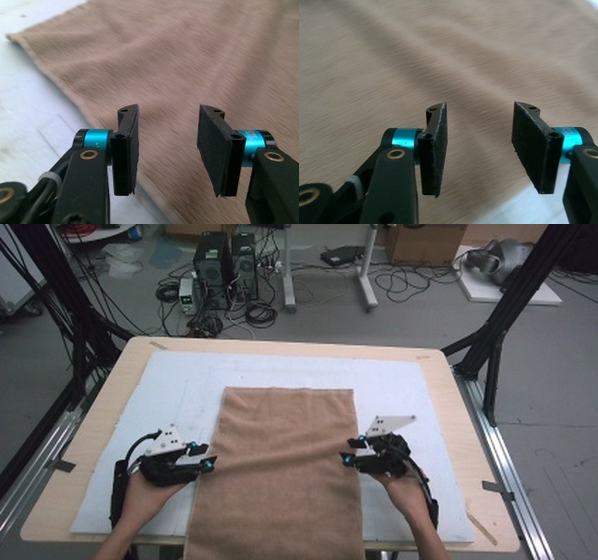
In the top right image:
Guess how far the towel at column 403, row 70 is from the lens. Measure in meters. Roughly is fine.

Somewhere near 0.20 meters.

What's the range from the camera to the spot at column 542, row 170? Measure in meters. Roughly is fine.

0.07 meters.

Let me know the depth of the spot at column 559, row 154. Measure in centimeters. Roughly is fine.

Its depth is about 7 centimeters.

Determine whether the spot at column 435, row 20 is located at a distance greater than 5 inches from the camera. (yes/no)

Yes.

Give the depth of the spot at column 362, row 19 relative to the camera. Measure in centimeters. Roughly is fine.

Close to 26 centimeters.

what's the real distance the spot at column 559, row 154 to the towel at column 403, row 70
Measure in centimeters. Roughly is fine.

I'd say 17 centimeters.

